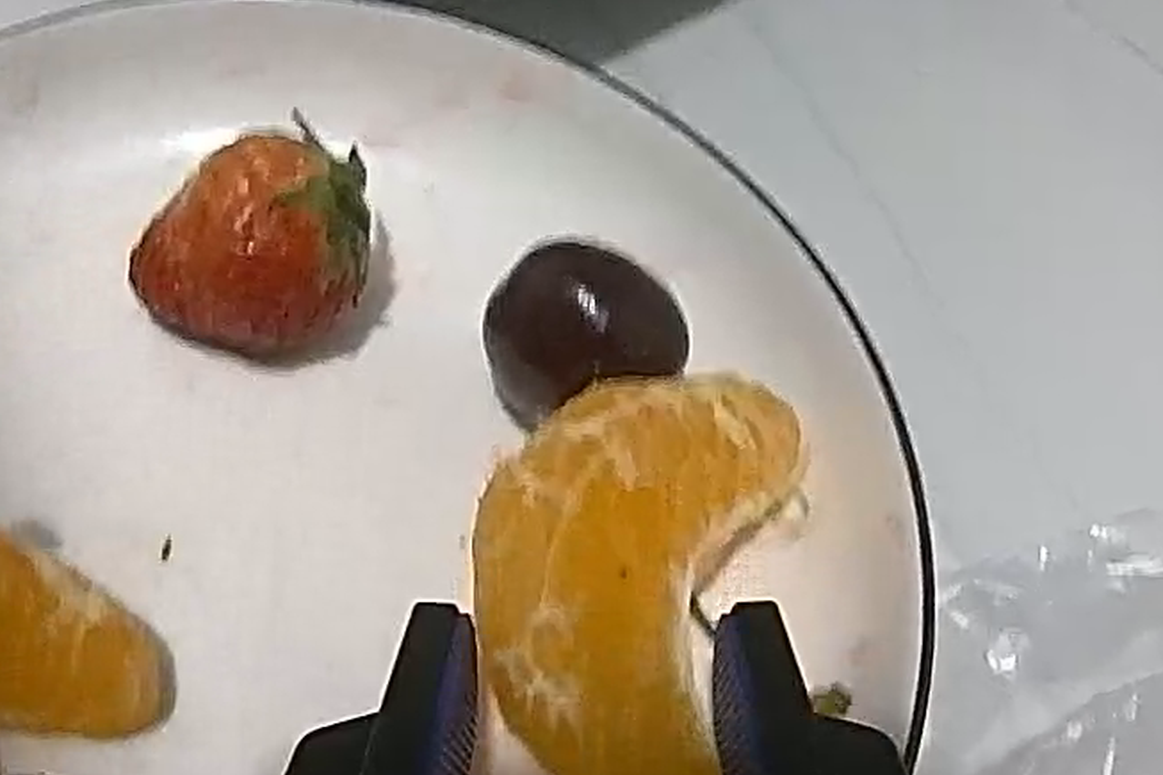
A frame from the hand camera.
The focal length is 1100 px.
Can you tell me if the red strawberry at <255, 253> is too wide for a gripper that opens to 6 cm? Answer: No
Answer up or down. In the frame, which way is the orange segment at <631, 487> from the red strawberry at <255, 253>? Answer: Down
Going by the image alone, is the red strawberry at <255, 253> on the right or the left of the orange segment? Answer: Left
